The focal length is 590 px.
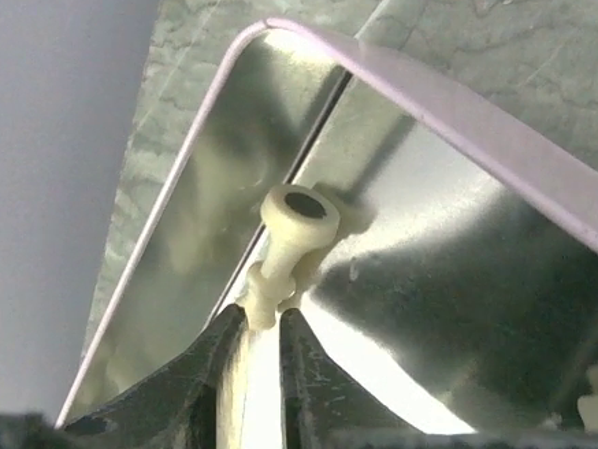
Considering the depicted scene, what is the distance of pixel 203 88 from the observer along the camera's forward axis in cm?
17.7

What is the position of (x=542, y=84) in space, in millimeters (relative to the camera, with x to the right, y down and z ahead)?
(52, -30, 127)

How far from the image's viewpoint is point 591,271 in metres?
0.125

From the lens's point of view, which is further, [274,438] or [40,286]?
[40,286]

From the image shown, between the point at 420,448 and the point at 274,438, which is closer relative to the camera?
the point at 420,448

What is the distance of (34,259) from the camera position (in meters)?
0.222

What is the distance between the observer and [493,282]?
0.447ft

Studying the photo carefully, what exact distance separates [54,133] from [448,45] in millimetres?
137

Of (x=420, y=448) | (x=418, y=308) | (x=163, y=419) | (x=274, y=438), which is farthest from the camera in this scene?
(x=274, y=438)

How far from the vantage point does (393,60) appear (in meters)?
0.124

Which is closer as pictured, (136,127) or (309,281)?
(309,281)

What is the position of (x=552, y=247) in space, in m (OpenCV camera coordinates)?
(0.055, 0.005, 0.129)

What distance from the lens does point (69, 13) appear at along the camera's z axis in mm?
189

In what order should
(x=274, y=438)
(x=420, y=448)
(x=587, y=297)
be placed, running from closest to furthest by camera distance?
(x=420, y=448) → (x=587, y=297) → (x=274, y=438)

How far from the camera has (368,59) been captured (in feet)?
0.365

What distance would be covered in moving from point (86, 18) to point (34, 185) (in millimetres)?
60

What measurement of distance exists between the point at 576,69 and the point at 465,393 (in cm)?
7.8

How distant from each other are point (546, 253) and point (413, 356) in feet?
0.137

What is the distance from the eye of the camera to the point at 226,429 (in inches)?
4.23

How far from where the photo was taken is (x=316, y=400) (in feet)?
0.281

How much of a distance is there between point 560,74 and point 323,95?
5.4cm

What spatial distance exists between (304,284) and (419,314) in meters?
0.030

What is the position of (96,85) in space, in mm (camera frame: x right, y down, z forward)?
(-71, -49, 208)
